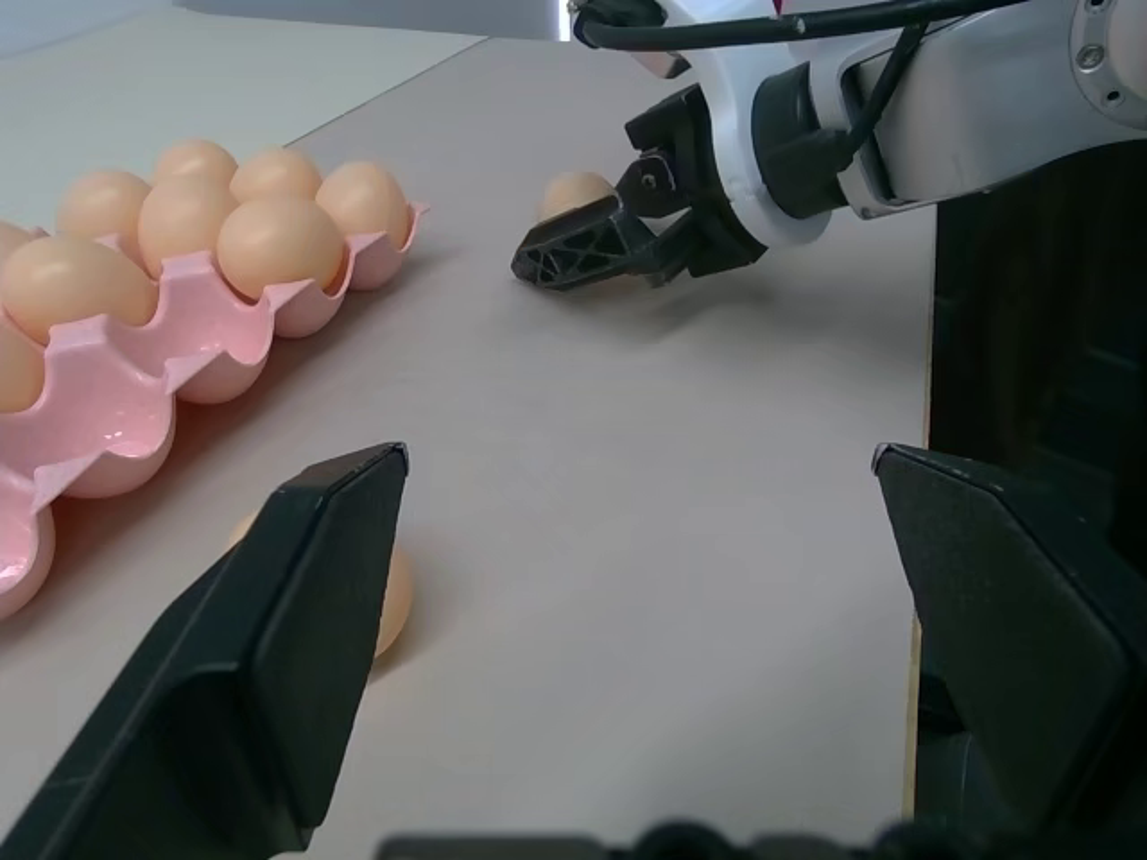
> Horizontally in the photo, is the path from the corner egg at (361, 196) to the pink moulded egg carton at (97, 434) to the right or to the left?
Left
> Judging by the image, which way, down or up, should the corner egg at (361, 196) go to reach the pink moulded egg carton at (97, 434)?
Down
> Compared with the smooth tan egg at (58, 278), is the corner egg at (361, 196) further right or left in the photo?
Right
> Up or down in the image: which way must the smooth tan egg at (58, 278) move to reach the pink moulded egg carton at (97, 434)?
Down
> Compared with 0.05 meters, is the corner egg at (361, 196) wider? (yes/no)
No
